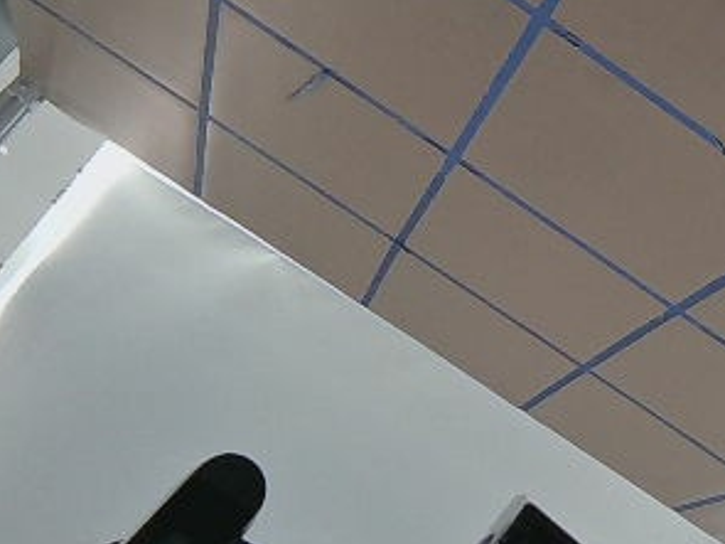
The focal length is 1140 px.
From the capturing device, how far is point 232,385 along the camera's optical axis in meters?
2.315

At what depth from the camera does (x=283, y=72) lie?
3.402 feet

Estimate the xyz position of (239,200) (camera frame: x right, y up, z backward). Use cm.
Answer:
(-14.0, 8.2, -136.6)

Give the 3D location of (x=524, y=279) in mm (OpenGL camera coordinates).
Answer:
(158, -7, -1110)

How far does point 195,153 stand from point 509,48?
59.1cm

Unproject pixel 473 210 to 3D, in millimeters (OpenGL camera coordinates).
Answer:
(101, 56, -1047)

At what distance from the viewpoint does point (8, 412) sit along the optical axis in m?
2.315

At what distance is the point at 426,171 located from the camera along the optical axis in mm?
1039

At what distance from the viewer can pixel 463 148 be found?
3.170 feet

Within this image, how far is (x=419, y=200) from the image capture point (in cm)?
109.7

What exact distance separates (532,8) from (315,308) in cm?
162.3

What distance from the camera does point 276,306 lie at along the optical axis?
2.354m

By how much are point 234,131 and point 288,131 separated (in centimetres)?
9.3

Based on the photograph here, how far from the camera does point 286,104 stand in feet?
3.571

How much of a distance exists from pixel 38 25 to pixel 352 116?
41.7cm

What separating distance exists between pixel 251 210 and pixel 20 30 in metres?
0.307

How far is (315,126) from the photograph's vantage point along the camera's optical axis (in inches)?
42.96
